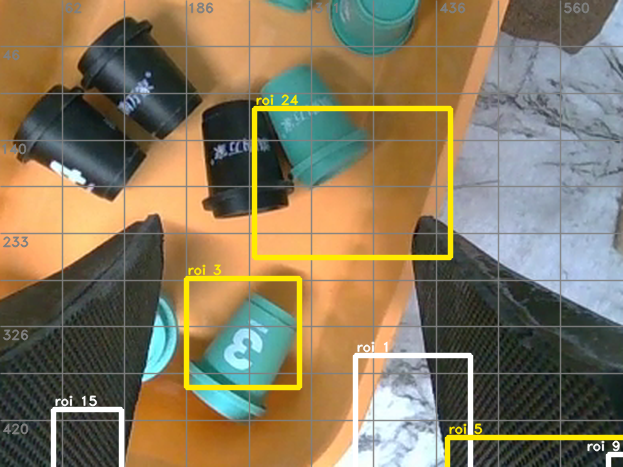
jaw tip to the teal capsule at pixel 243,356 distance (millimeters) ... 103
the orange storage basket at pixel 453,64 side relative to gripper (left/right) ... right
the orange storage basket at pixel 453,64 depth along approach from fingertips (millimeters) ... 91
